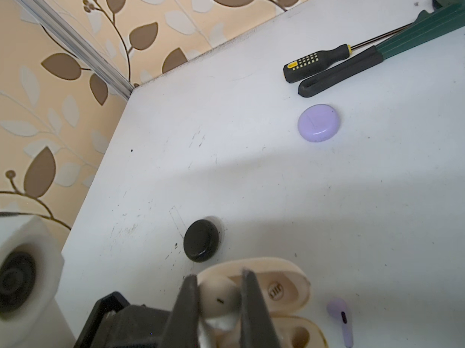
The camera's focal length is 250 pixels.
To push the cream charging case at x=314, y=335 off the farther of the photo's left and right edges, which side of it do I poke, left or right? right
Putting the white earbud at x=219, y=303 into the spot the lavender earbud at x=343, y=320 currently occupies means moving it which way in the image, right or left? right
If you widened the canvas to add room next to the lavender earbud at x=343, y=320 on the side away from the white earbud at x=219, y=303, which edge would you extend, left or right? right
